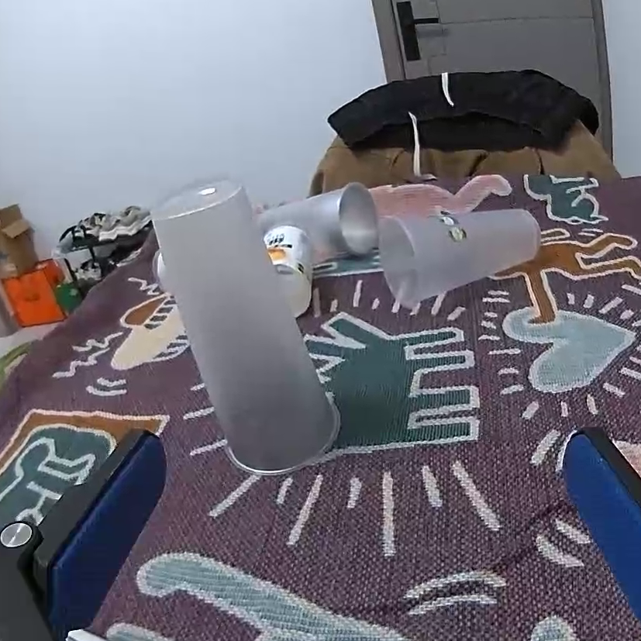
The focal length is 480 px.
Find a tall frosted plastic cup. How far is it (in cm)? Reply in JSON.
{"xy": [246, 336], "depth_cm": 26.5}
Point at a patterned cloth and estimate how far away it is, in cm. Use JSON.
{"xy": [432, 508], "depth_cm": 25.8}
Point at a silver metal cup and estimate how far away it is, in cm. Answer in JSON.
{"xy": [332, 220], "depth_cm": 53.5}
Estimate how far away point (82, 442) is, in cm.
35.0
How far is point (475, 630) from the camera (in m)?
0.186
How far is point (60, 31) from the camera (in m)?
1.642
